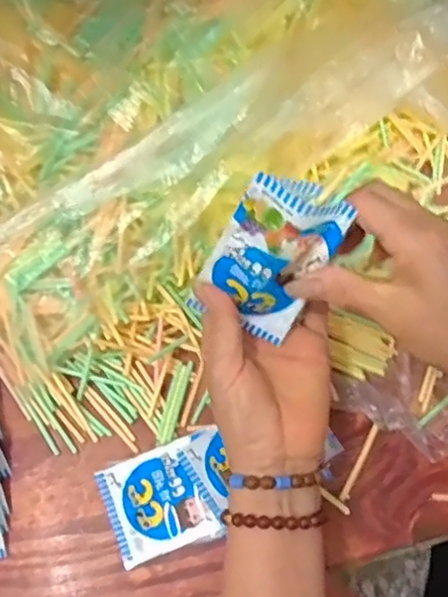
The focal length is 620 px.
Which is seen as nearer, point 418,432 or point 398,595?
point 418,432

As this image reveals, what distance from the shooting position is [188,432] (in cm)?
45.7

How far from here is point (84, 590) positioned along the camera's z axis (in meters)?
0.427

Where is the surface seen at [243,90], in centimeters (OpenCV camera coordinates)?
(1.4, -14.5, 44.4)

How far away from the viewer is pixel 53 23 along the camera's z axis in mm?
477

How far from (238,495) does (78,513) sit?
0.493 feet

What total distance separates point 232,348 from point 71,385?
0.536ft

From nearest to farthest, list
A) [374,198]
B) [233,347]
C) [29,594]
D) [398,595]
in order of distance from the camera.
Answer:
[374,198] < [233,347] < [29,594] < [398,595]

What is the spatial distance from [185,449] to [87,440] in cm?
7.8

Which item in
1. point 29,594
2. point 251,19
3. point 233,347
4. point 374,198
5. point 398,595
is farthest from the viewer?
point 398,595

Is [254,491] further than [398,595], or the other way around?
[398,595]

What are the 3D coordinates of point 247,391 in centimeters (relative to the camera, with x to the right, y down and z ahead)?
(1.4, 5.4, 35.8)

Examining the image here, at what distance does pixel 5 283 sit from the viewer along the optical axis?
1.543ft

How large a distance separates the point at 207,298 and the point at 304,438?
0.332 feet

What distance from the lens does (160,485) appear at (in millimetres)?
440

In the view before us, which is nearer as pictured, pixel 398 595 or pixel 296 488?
pixel 296 488

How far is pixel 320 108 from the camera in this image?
42.9cm

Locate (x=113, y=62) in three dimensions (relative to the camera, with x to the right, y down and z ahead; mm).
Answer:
(-81, -172, 470)

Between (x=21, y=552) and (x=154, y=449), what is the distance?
0.118 meters

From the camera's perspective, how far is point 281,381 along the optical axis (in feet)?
1.249

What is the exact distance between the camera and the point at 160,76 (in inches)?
18.43

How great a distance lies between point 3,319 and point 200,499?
0.200m

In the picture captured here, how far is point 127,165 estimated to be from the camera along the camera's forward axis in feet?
1.468
